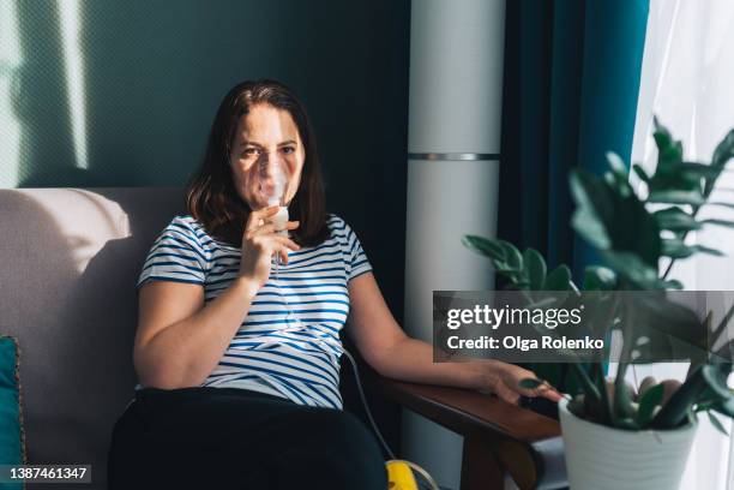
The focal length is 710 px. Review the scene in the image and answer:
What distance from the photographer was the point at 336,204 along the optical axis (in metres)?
1.97

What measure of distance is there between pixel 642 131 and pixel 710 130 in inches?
6.4

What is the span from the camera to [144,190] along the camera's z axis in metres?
1.55

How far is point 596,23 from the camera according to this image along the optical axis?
1381 millimetres

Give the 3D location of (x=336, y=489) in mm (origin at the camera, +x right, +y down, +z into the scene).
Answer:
(-44, 351, 1020)

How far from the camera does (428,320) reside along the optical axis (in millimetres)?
1647

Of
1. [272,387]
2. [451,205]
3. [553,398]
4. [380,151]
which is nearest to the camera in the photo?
[553,398]

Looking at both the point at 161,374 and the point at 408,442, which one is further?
the point at 408,442

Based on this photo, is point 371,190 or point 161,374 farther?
point 371,190

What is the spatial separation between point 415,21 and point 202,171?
584 mm

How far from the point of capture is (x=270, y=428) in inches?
43.6

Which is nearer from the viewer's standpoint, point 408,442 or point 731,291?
point 731,291

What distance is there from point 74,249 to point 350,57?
0.91m

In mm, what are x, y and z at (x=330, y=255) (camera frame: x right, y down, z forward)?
(-80, 22, 1560)

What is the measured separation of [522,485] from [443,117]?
2.63 ft

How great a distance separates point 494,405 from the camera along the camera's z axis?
126cm

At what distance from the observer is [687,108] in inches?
49.8

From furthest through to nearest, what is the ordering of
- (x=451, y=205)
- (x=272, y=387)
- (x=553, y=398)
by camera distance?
(x=451, y=205) → (x=272, y=387) → (x=553, y=398)

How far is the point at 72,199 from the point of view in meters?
1.44

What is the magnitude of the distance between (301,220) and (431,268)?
314mm

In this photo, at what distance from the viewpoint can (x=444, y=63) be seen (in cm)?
154

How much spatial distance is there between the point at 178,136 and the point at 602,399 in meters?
1.27

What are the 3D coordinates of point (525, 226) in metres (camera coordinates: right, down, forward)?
(0.37, -0.04, 1.66)
